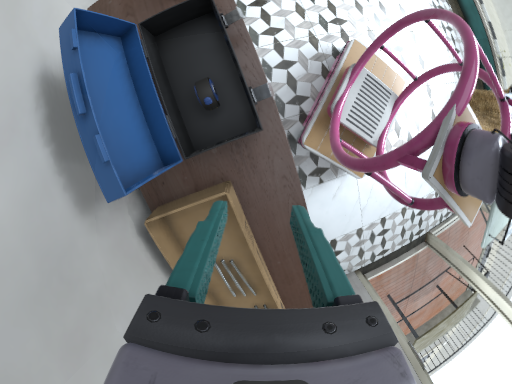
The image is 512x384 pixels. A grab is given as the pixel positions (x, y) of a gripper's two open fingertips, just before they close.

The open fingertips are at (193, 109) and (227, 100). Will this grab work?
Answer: Yes

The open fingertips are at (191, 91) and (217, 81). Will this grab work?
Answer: Yes

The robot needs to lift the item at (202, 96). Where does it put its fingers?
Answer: [[195, 100], [220, 88]]

